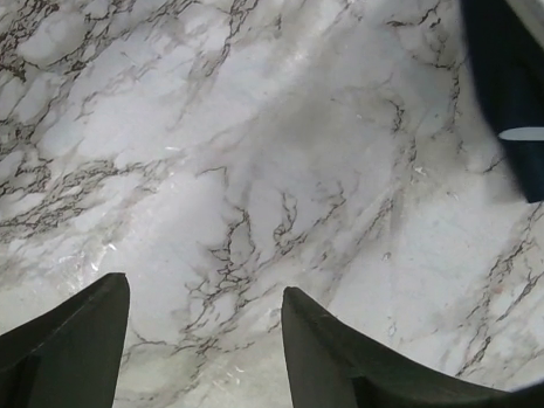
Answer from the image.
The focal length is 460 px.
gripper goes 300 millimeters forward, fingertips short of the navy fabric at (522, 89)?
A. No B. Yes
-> A
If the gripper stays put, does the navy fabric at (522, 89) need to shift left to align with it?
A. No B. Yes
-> B
